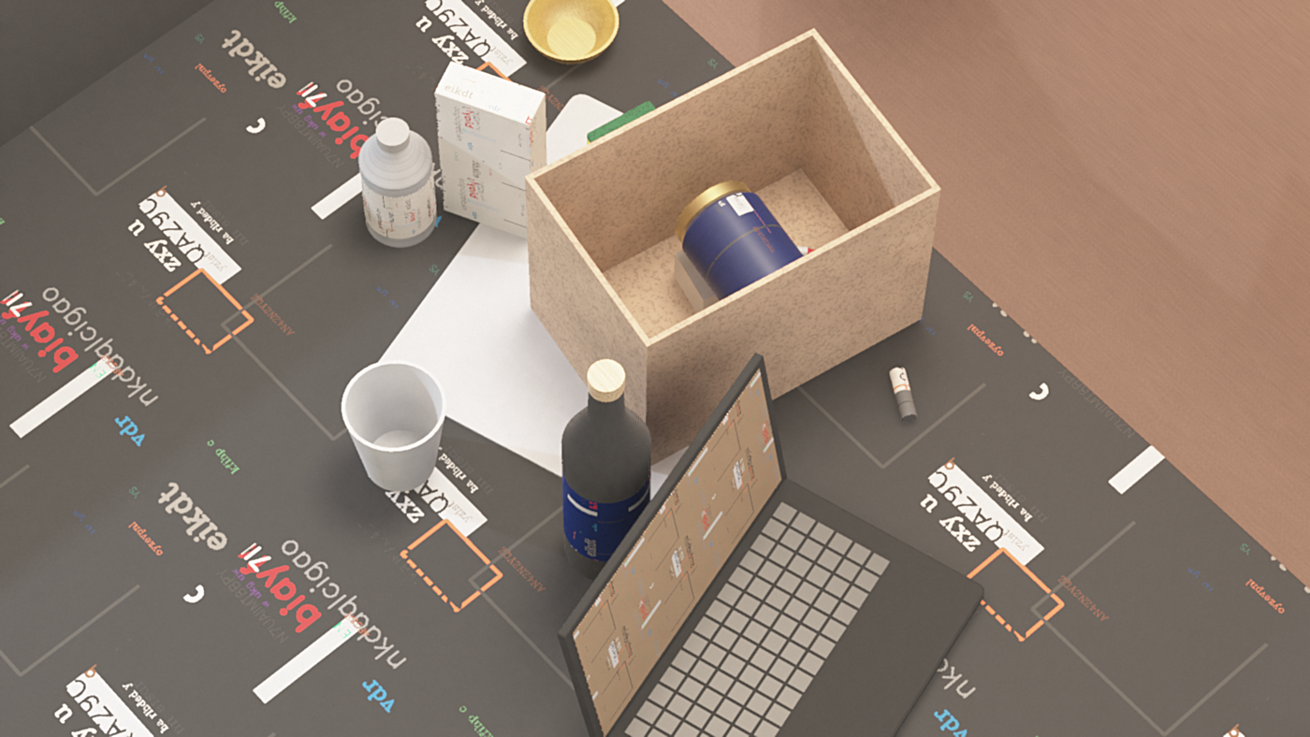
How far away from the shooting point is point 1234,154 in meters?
3.255

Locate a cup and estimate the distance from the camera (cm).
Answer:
(396, 422), 309.2 cm

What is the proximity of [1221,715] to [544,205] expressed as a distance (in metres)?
0.734

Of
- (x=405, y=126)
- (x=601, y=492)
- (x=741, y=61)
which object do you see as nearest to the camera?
(x=601, y=492)

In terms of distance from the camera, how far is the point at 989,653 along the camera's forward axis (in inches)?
118.18

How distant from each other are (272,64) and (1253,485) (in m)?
1.130

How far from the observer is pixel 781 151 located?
3.196 meters

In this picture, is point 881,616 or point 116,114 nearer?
point 881,616

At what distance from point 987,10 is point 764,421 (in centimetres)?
67.3

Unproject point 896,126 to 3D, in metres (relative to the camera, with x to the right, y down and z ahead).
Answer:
(0.265, -0.265, 3.770)

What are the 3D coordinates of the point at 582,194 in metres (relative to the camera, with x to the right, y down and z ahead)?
(-0.064, -0.155, 3.047)

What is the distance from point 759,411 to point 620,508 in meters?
0.151

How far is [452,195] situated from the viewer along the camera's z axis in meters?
3.192

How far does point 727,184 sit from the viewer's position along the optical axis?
10.148 ft

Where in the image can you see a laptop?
(758,602)

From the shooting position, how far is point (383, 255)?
319.8cm

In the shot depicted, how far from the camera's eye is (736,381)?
2907 mm

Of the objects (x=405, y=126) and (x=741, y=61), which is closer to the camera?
(x=405, y=126)

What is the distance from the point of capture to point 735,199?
10.104 feet
